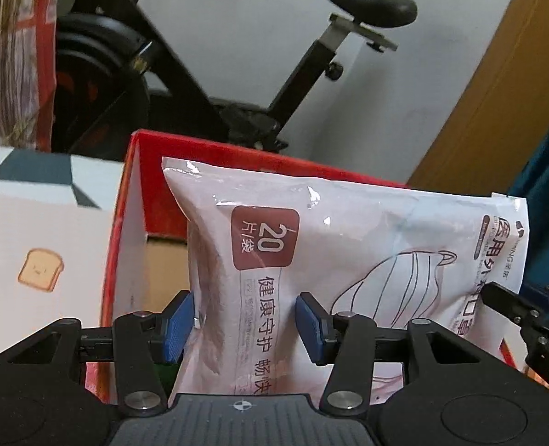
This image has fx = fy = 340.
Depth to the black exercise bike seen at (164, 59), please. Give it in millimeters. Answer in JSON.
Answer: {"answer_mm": 744}
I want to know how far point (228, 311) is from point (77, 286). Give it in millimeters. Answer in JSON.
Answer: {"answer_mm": 204}
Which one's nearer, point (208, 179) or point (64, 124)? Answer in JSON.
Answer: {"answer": "point (208, 179)"}
